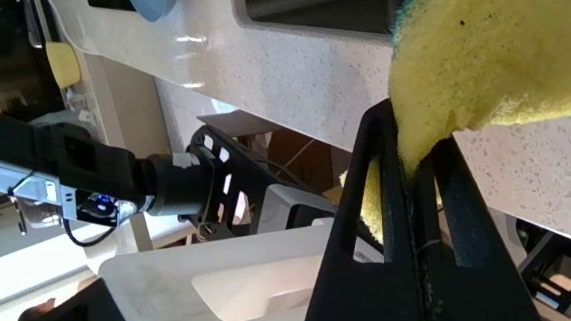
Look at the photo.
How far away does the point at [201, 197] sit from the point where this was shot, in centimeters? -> 69.3 centimeters.
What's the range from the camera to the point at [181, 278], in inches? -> 14.7 inches.
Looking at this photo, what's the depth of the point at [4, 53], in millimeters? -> 1338 millimeters.
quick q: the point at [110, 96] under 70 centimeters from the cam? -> No.
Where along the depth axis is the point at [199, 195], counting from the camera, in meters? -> 0.690 meters.
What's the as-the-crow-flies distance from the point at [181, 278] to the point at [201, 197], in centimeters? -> 32.4 centimeters.
